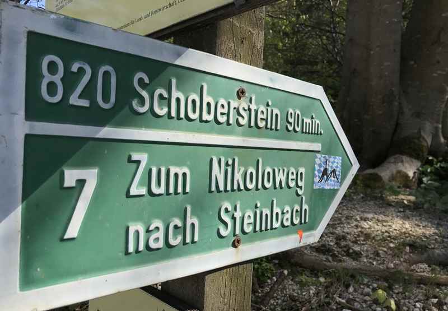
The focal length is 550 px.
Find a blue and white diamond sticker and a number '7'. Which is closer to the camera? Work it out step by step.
Blue and white diamond sticker: pixel (327, 171), depth ≈ 73.7 cm
Number '7': pixel (83, 196), depth ≈ 47.8 cm
Depths: 47.8 < 73.7
Closer to the camera: number '7'
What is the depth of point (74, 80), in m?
0.474
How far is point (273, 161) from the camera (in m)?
0.645
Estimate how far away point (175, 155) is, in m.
0.539
